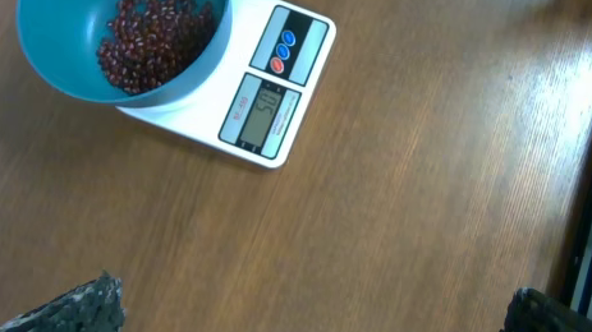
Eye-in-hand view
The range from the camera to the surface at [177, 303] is 37.1 cm.
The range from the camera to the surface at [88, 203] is 40.1 cm.
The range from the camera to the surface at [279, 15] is 39.2 cm.
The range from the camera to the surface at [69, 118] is 42.2 cm.
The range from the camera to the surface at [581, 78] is 36.6 cm.
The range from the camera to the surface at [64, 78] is 33.3 cm.
